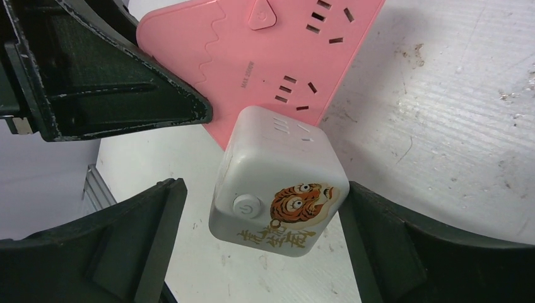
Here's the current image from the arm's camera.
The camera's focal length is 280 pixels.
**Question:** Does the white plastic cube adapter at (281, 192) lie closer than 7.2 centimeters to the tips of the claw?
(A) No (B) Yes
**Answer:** B

